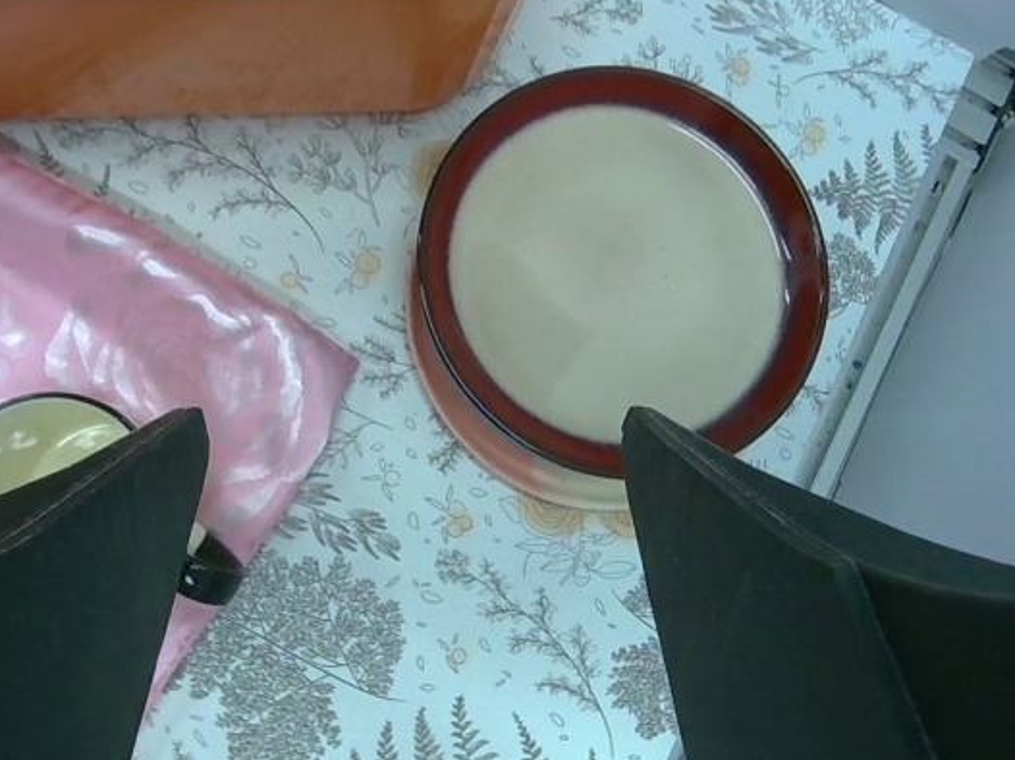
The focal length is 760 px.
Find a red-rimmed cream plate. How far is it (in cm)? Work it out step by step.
Pixel: (622, 253)
Opposite edges: (422, 312), (816, 224)
Apparent size = √((816 − 422)² + (312 − 224)²) = 404 px
Physical size ≈ 20.3 cm
Distance = focal length × physical size ÷ apparent size = 760 × 20.3 ÷ 404 = 38.2 cm
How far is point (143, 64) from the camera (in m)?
0.316
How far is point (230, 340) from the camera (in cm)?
36.2
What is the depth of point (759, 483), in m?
0.102
